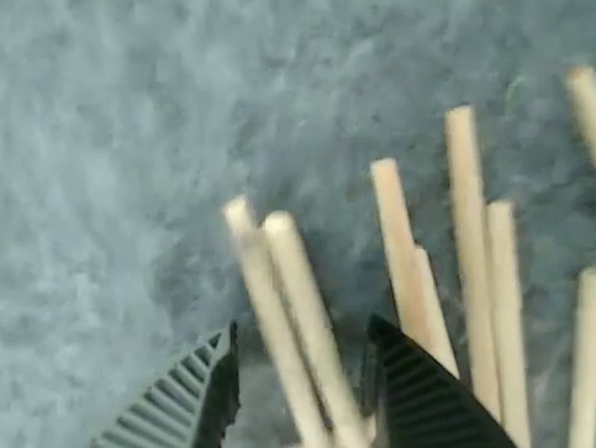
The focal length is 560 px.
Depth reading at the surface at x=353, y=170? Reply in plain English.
0.111m or so.
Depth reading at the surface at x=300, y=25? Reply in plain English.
0.101m or so.
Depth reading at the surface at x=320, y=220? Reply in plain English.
0.114m or so.
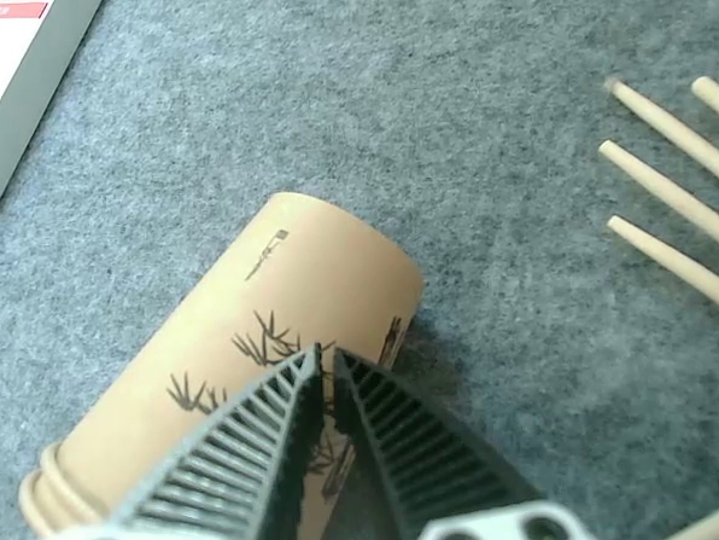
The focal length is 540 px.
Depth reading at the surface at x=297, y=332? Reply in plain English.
0.123m or so.
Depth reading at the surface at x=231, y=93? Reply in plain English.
0.234m or so.
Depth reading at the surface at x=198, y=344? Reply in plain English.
0.121m or so.
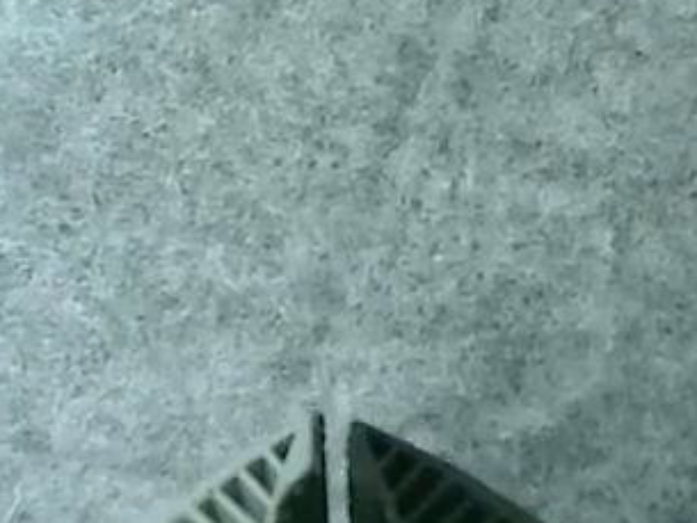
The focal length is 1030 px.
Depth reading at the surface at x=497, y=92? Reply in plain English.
0.168m or so.
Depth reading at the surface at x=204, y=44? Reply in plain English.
0.172m or so.
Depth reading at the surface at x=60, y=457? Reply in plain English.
0.169m or so.
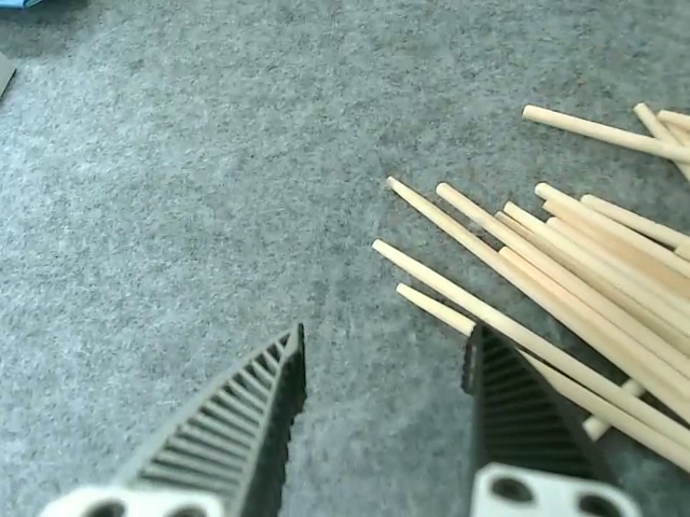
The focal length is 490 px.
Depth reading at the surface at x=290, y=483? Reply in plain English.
0.170m or so.
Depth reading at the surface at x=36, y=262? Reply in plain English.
0.238m or so.
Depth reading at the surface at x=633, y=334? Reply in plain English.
0.159m or so.
